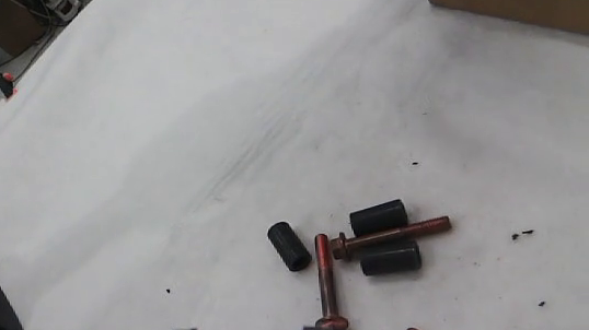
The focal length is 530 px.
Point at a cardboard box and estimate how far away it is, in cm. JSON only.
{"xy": [1, 19], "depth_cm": 209.2}
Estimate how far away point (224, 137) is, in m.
0.462
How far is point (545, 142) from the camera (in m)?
0.328
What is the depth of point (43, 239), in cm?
51.5
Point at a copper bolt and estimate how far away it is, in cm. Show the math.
Pixel: (344, 247)
Endpoints: (332, 248), (450, 229)
Apparent span = sqrt((450 - 332)**2 + (248 - 229)**2) = 120 px
True span ~ 7.3 cm
Distance = focal length * true span / apparent span = 530 * 7.3 / 120 = 32.2 cm
